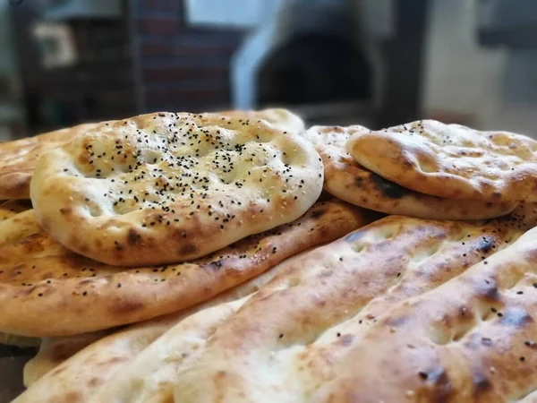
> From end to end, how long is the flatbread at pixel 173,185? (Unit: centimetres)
23
